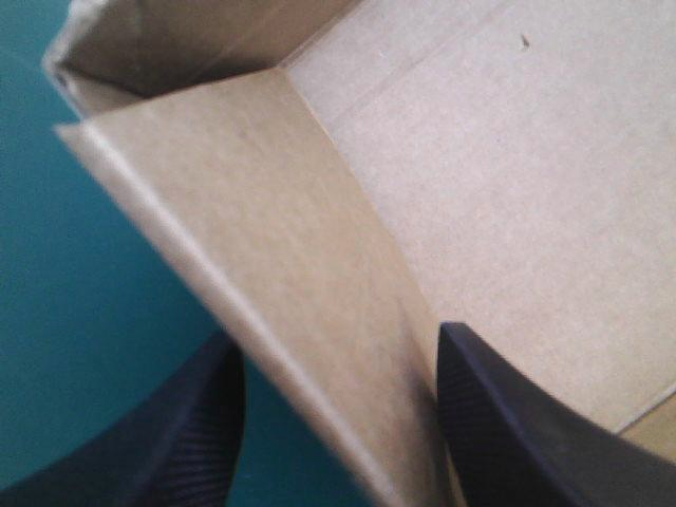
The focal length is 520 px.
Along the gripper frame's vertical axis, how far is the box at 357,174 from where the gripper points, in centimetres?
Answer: Go 2.8 cm up.
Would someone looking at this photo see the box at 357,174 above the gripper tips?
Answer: Yes.
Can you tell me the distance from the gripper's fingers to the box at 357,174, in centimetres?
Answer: 6.9 cm from the fingertips.
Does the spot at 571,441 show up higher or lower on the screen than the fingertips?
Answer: The spot at 571,441 is lower in the picture.
